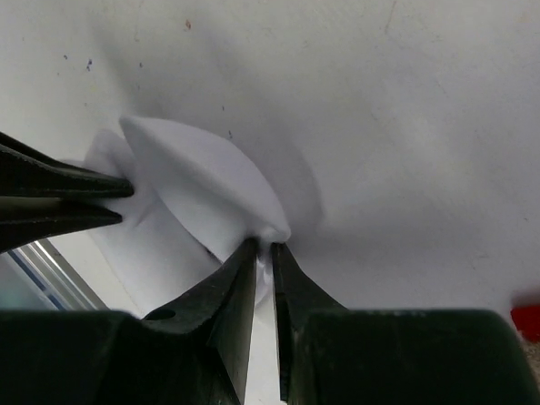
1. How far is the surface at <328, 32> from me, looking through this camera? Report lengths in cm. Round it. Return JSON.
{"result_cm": 10}
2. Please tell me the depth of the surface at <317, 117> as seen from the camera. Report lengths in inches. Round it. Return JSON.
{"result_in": 4}
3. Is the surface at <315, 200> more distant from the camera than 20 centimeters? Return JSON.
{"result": false}
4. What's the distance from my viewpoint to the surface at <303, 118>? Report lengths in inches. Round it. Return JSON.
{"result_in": 5}
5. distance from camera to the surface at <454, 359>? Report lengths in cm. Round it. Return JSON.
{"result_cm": 3}
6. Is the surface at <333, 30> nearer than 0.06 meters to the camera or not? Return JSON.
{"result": false}
